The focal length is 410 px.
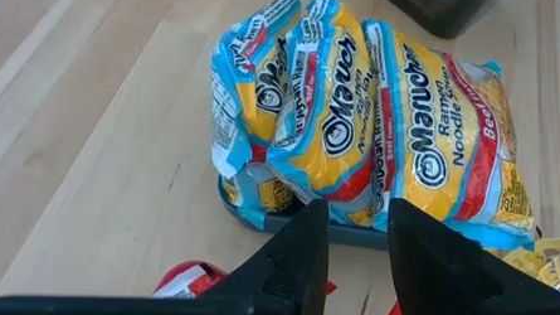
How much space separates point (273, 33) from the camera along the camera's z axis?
0.816 feet

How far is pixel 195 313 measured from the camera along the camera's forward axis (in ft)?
0.12

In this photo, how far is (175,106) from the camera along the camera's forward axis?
0.35m

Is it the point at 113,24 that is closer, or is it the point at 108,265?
the point at 108,265

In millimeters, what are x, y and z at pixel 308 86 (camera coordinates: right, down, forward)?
(15, -36, 206)

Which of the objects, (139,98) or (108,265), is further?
(139,98)

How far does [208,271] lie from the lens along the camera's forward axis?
8.91 inches

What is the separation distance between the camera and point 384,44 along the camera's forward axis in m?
0.25

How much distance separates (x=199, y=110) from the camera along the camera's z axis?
352 mm

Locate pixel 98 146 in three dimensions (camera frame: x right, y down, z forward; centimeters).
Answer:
(-14.0, -0.9, 33.0)

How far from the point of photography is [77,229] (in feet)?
0.99

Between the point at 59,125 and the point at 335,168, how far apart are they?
0.24 m

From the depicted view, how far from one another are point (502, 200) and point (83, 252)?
276 mm

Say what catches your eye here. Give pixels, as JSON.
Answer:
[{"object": "blue tray", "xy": [286, 216]}]

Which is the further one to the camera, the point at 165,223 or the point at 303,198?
the point at 165,223

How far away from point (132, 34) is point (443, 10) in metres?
0.30

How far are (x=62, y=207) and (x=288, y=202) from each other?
17.1cm

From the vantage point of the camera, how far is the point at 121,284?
0.948 ft
